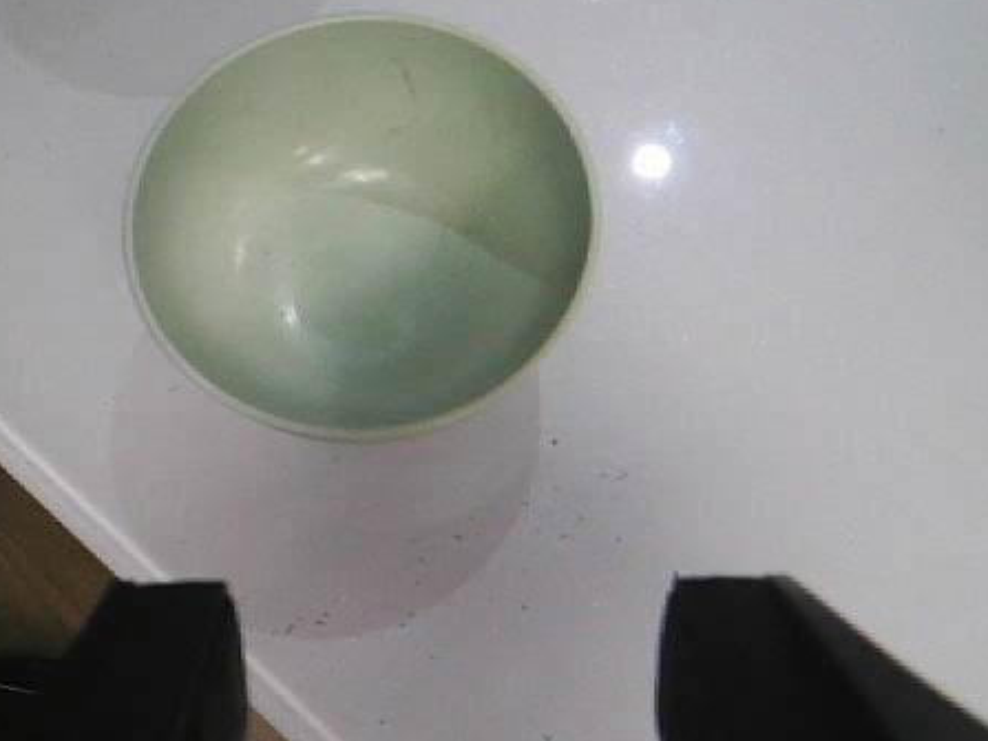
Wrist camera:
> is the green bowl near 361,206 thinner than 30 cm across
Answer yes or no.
Yes
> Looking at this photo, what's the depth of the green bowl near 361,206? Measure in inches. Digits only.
13.8
